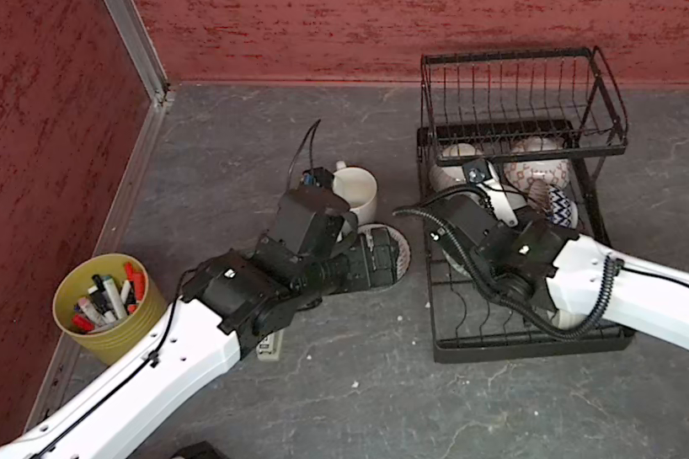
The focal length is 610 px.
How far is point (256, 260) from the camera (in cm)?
59.2
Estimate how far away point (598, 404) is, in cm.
84.9
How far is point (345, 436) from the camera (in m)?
0.819
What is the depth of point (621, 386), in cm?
86.2
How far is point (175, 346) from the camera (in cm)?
48.9
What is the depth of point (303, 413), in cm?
83.7
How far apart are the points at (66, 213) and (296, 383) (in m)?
0.454
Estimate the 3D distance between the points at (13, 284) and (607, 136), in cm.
86.4
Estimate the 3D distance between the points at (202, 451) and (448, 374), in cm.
34.3
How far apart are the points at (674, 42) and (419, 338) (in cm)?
74.9
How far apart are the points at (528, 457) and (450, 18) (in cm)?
73.4
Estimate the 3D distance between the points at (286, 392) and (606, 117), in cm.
60.1
